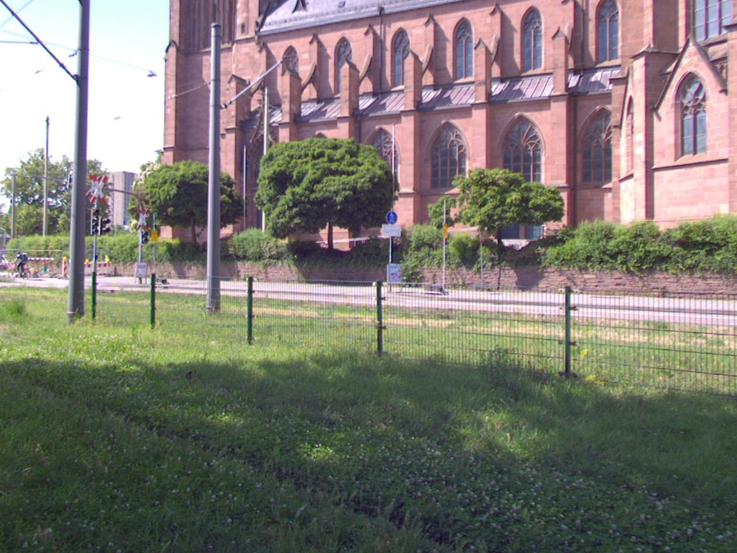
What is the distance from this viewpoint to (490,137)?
151 feet

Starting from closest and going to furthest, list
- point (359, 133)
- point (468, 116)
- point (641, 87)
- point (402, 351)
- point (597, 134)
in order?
1. point (402, 351)
2. point (641, 87)
3. point (597, 134)
4. point (468, 116)
5. point (359, 133)

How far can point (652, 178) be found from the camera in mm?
34821

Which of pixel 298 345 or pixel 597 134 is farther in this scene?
pixel 597 134

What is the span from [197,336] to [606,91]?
125 feet

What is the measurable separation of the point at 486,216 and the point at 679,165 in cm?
1043

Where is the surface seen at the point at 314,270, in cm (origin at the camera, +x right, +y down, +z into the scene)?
(-311, -34, 3788)

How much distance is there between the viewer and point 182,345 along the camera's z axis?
10.7 meters

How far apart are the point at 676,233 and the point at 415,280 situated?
11.9 meters

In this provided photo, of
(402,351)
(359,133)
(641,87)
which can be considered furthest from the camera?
(359,133)

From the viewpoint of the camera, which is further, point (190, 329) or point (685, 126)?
point (685, 126)

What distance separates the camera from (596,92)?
4329 centimetres

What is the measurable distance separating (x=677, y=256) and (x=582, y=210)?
55.7 feet

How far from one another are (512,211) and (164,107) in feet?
145

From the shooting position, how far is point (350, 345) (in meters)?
11.4

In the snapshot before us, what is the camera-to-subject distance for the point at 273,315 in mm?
18517

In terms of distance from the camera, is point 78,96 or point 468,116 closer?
point 78,96

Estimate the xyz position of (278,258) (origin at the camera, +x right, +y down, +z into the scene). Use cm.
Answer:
(-533, -105, 3948)

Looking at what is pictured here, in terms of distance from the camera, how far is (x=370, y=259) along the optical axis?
1407 inches

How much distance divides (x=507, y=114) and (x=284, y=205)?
1858 cm

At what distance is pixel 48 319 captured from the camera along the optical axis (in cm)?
1520

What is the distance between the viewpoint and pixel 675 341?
13.2 meters

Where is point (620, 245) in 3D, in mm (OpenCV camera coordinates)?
(10180, -1234, 28536)
